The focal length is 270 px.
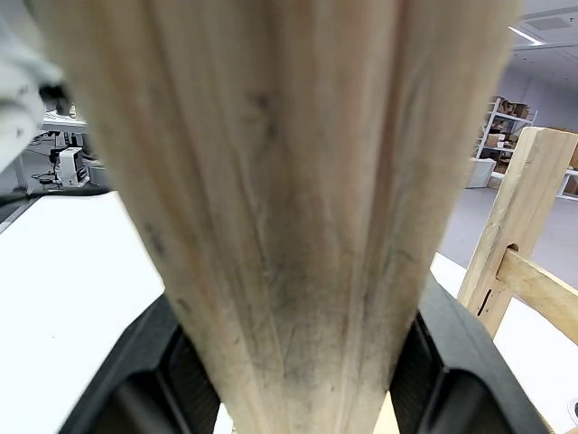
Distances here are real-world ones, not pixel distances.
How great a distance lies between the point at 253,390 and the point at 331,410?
22 millimetres

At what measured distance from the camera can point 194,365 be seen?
0.06 metres

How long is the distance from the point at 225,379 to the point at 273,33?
0.277 ft

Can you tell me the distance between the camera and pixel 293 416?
7.4cm

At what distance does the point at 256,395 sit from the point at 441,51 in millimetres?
96

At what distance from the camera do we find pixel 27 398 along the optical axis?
22.5 cm

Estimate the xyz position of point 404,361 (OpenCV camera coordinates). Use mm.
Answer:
(25, 30, 64)

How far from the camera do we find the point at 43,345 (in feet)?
0.90

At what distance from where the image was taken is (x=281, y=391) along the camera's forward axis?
68 mm

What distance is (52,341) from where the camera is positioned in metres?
0.28

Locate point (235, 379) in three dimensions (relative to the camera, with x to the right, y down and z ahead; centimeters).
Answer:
(-1.5, 3.6, 6.7)

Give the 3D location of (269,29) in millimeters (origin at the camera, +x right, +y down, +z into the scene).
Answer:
(-7, -48, 66)

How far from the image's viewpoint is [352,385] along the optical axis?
0.07 m

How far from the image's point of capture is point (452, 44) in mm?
66

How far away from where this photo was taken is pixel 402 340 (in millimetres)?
63
